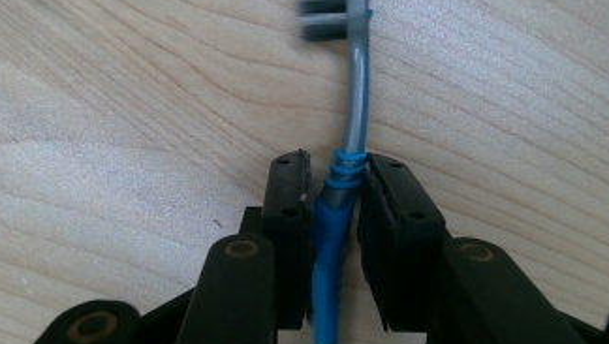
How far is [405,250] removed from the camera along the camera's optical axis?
0.07 meters

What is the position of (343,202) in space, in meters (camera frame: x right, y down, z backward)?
(0.008, 0.006, -0.088)

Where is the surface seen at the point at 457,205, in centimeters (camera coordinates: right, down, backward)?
(4.2, 0.9, -11.1)

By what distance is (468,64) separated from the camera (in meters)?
0.11

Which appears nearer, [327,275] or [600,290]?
[327,275]

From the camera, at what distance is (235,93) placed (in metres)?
0.11

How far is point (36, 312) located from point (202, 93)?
7.9 centimetres

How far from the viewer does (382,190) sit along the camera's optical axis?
0.08 meters

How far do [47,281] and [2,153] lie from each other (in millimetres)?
37

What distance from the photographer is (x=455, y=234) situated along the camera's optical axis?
11.3cm

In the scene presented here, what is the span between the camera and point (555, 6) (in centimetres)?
10.4

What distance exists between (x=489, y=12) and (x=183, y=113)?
0.272 feet

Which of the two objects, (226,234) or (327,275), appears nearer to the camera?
(327,275)

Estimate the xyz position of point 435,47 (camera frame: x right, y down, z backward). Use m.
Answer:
(0.034, -0.032, -0.105)

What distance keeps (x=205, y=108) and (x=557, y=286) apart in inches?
4.31

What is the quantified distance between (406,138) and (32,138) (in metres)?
0.10

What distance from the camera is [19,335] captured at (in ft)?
0.38

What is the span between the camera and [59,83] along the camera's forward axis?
0.10 m

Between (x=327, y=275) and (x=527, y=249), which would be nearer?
(x=327, y=275)

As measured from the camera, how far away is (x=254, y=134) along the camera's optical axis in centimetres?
10.8

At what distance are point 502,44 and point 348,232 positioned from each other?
2.51 inches
